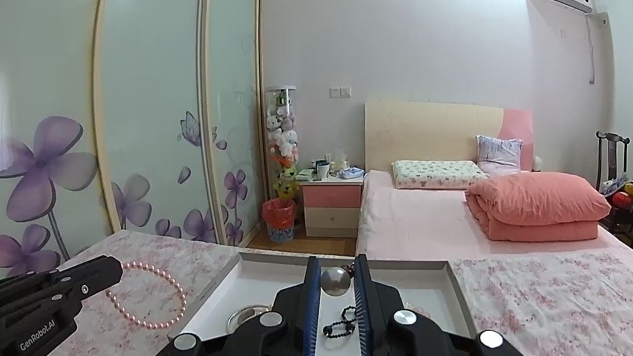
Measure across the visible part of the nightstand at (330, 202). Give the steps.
True size ≈ 47.1 cm
Edges: (330, 236), (331, 176)
Size in the image = √((331 − 330)² + (236 − 176)²) = 60 px
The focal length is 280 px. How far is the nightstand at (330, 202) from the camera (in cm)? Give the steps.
Distance from the camera = focal length × true size / size in the image = 280 × 47.1 / 60 = 219.8 cm
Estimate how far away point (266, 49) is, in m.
2.178
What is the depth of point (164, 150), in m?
1.208
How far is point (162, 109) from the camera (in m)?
1.155
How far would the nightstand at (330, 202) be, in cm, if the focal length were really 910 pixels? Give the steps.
Distance from the camera = focal length × true size / size in the image = 910 × 47.1 / 60 = 714.4 cm
